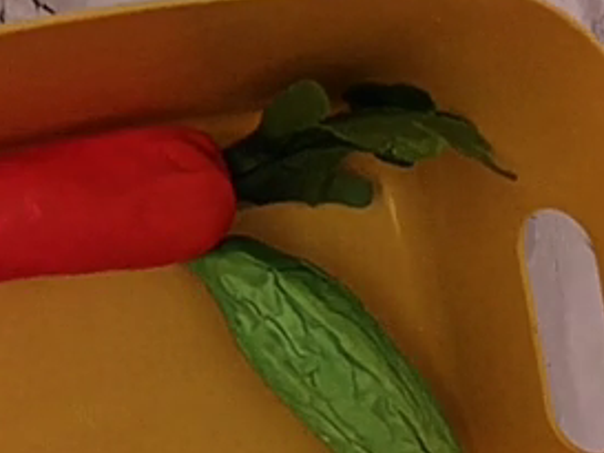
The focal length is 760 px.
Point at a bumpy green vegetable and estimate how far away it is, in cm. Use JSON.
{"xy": [306, 332], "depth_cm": 22.9}
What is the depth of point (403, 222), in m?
0.28
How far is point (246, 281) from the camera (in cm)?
23.2
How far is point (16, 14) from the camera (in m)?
0.24
